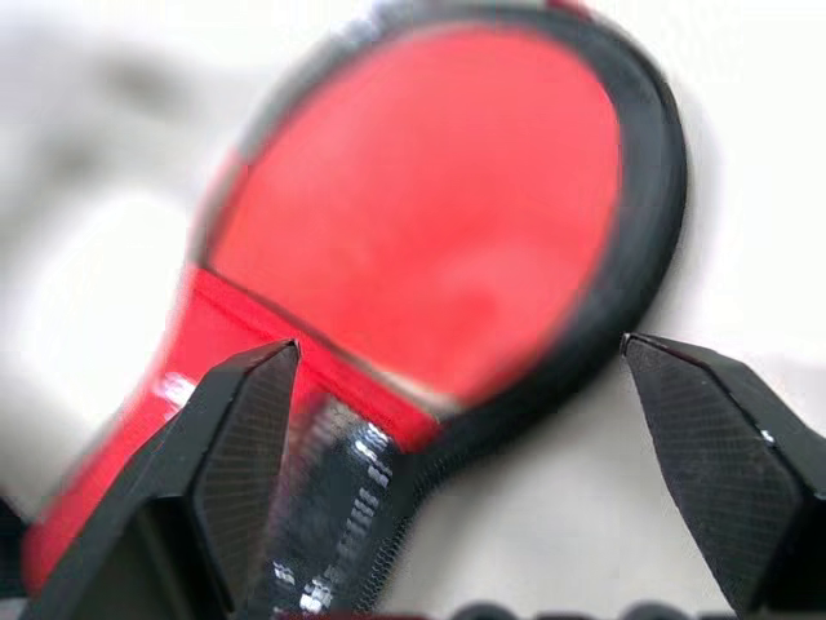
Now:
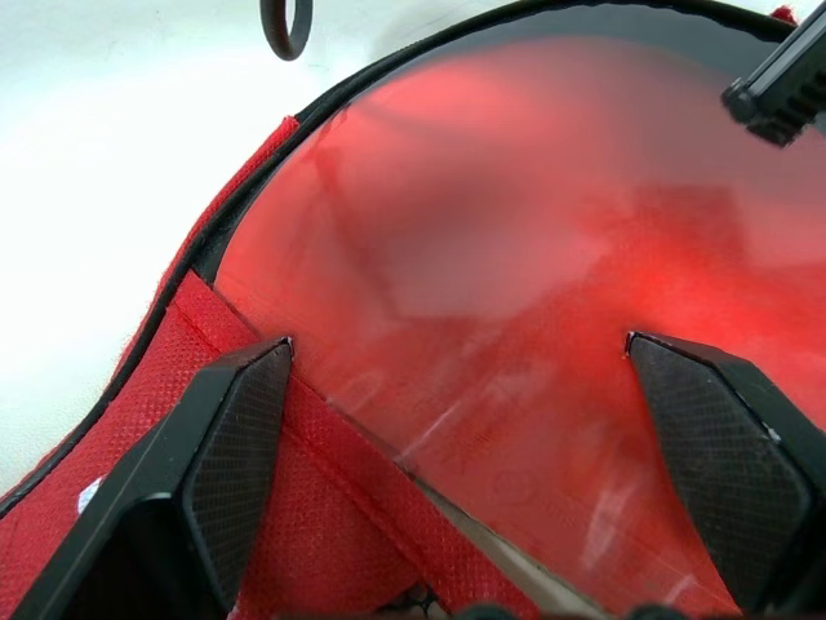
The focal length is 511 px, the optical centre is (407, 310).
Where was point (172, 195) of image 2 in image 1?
[187, 236]
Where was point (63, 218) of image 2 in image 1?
[132, 265]
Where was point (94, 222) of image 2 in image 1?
[149, 263]
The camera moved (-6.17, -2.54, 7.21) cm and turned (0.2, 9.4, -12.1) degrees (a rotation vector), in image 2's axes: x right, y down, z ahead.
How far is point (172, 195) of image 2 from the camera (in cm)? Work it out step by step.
Same point in image 1: (187, 236)
Lens distortion: small
Without the rotation = (187, 236) rotated by (-0.2, -9.4, 12.1) degrees = (103, 174)
Parallax in x = 103 - 172 = -69 px
Pixels from centre = 103 - 407 = -304 px
Depth = (focal length * move right - pixels from centre * move ahead) / parallax = (511 * (-6.17) - (-304) * 7.21) / (-69) = (-3152.87 - (-2191.84)) / (-69) = -961.03 / (-69) = 13.9 cm
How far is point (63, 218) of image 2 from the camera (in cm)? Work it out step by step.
Same point in image 1: (132, 265)
Lens distortion: small
Without the rotation = (132, 265) rotated by (-0.2, -9.4, 12.1) degrees = (31, 190)
Parallax in x = 31 - 63 = -32 px
Pixels from centre = 31 - 407 = -376 px
Depth = (focal length * move right - pixels from centre * move ahead) / parallax = (511 * (-6.17) - (-376) * 7.21) / (-32) = (-3152.87 - (-2710.96)) / (-32) = -441.91 / (-32) = 13.8 cm
